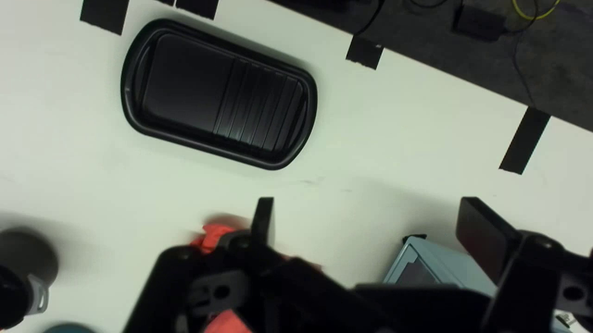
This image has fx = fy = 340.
point (76,60) depth (from camera):
433 millimetres
point (516,27) depth (from camera):
1227 millimetres
point (337,275) depth (from camera):
613 millimetres
point (246,240) depth (from camera):
117 millimetres
point (389,121) depth (from camera):
522 millimetres
point (54,50) depth (from camera):
426 millimetres
